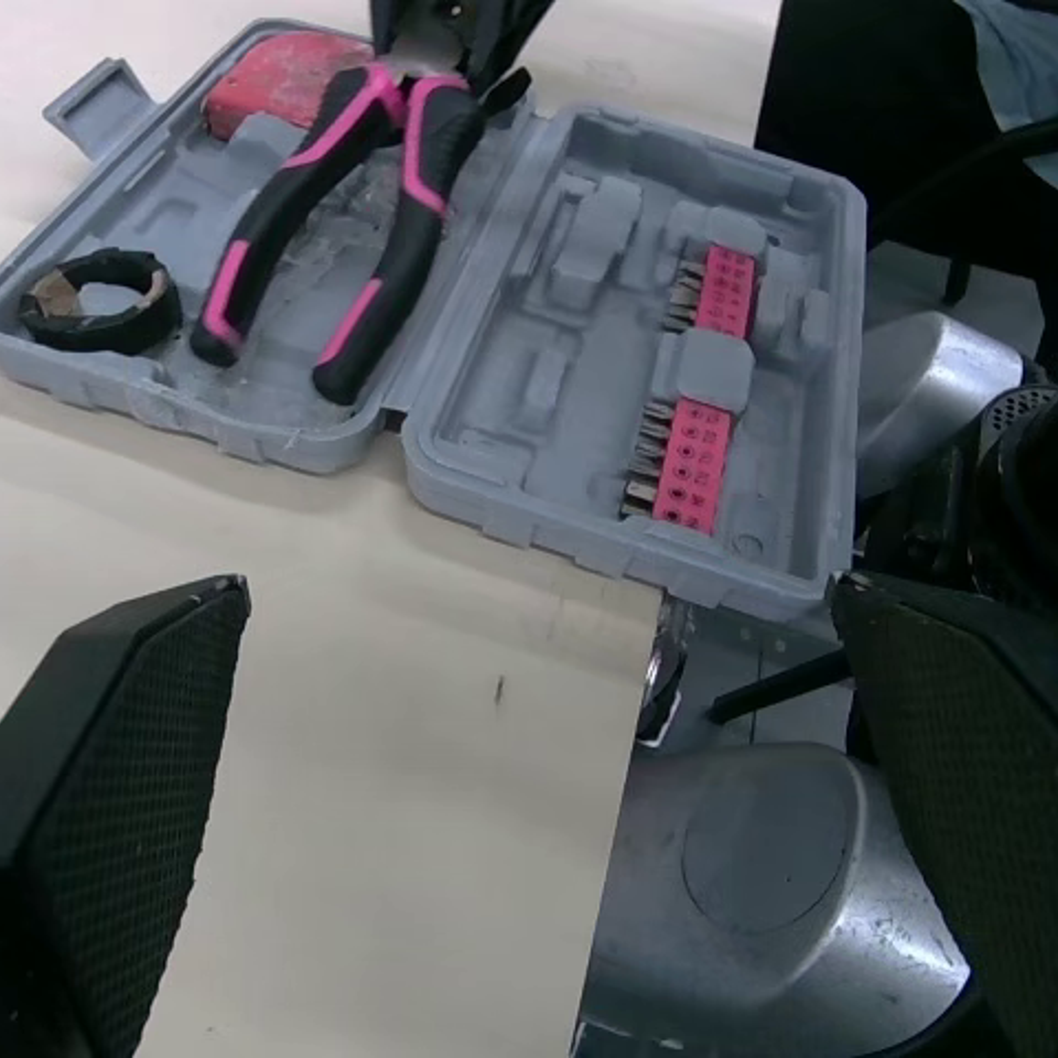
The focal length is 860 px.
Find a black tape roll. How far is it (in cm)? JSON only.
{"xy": [51, 318], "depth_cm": 23.6}
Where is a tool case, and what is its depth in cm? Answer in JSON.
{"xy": [532, 353], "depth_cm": 26.1}
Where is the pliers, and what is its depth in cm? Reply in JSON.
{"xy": [444, 54], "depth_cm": 25.2}
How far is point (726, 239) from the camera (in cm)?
29.4
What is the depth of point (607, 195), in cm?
30.1
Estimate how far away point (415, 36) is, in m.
0.26
